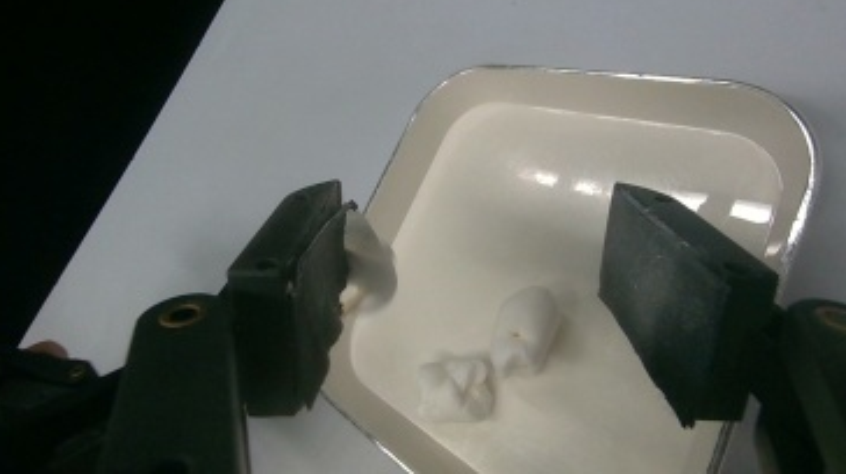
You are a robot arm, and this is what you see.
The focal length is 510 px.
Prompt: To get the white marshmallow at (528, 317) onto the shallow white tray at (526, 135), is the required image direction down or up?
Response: up

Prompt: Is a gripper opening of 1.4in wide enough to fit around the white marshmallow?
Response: yes

